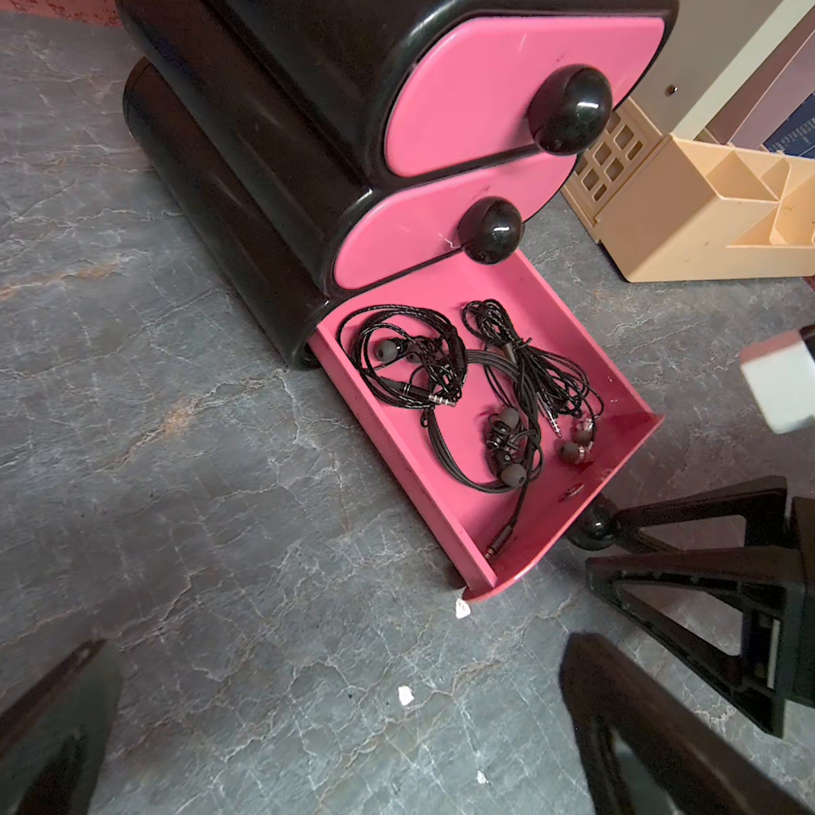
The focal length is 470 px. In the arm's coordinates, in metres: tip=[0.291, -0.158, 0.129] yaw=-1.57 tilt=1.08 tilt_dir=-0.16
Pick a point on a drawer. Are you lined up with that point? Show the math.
Drawer: at (563, 327)
Going straight down, the gripper lands at: (254, 693)
Offset right in the picture ≈ 0.180 m
Offset up in the picture ≈ 0.199 m
Picture right, in the arm's axes = (cos(yaw), sin(yaw)) = (cos(-1.57), sin(-1.57)) = (0.001, -1.000)
Picture up, in the arm's axes = (-sin(yaw), cos(yaw)) = (1.000, 0.001)
Move = offset right × picture right + offset up × picture up = 0.180 × (0.001, -1.000) + 0.199 × (1.000, 0.001) = (0.199, -0.180) m
Goal = tip + move = (0.291, -0.158) + (0.199, -0.180) = (0.490, -0.338) m
Distance to move = √(0.199² + (-0.180)²) = 0.268 m
Lined up (within 0.02 m)? 0.268 ≥ 0.02, so no
